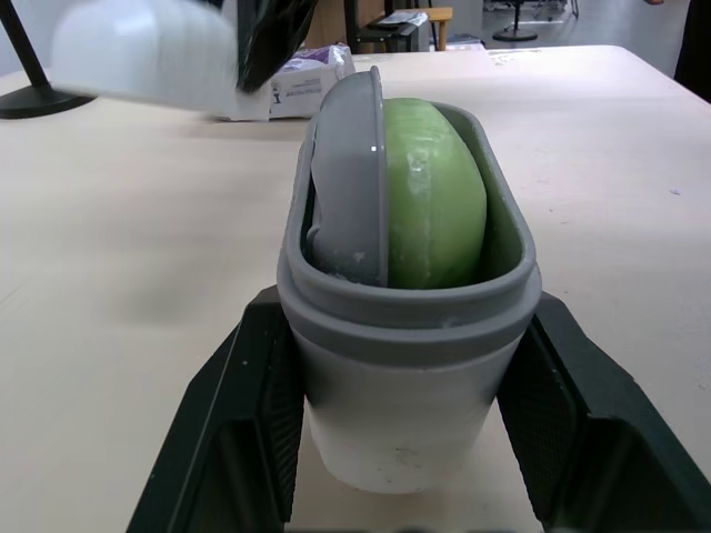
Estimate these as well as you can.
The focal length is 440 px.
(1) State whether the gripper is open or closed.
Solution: The gripper is closed around a white and grey container, with its fingers held apart by the container's width.
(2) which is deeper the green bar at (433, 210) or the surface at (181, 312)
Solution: surface at (181, 312)
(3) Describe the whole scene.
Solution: Two black gripper fingers hold a white container with a grey rim above a pale table, and a smooth green object sits inside it next to a grey piece. At the upper left, a blurry white object is held by something black, with a white and purple package and a round black base behind it. Furniture and a grey floor are visible in the background.
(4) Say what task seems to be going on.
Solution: It looks like a container holding a green bar, possibly soap, is being opened or closed, with one gripper holding the container and a white piece that may be its lid being moved nearby.
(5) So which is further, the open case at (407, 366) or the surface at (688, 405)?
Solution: surface at (688, 405)
